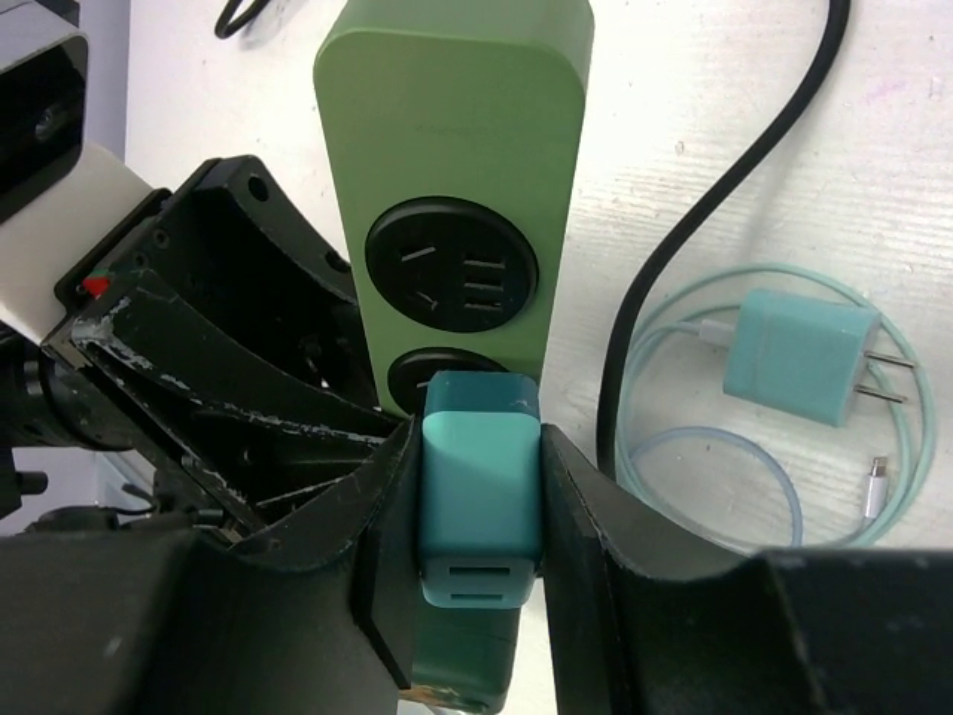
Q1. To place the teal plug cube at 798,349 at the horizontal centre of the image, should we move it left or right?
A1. left

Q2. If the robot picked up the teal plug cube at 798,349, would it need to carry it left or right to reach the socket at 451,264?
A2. left

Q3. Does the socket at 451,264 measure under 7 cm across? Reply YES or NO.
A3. YES

